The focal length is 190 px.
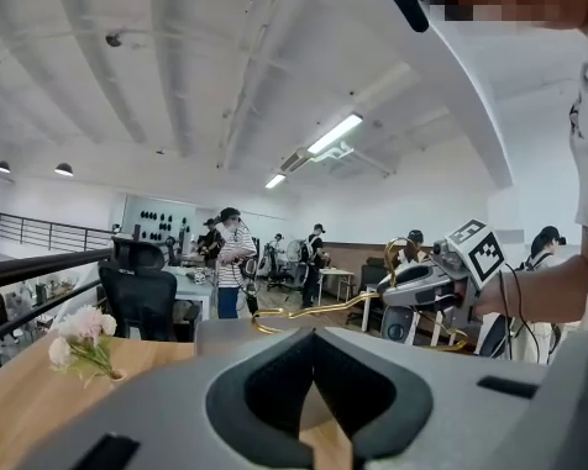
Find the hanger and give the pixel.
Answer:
(308, 313)

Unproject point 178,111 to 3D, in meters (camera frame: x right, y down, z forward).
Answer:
(-2.387, -2.525, 3.119)

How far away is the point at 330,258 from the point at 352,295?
1.226m

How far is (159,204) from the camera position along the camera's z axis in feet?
19.385

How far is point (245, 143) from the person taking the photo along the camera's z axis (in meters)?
4.098

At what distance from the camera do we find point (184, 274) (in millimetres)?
1786

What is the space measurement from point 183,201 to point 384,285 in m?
6.175

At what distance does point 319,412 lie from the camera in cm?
36.6

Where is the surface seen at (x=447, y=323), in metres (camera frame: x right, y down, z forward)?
(0.235, 0.137, 0.216)

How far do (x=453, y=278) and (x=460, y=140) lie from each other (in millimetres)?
3284

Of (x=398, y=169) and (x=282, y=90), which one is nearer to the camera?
(x=282, y=90)

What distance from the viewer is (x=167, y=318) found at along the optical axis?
94.1 cm

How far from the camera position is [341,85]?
2.118 metres

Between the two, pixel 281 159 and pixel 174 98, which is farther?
pixel 281 159

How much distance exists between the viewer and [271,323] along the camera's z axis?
55.1 cm

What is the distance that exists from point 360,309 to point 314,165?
11.096 ft

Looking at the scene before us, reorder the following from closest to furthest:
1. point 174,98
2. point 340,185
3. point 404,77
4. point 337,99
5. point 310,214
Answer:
point 404,77, point 337,99, point 174,98, point 340,185, point 310,214

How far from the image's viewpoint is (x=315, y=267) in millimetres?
3662
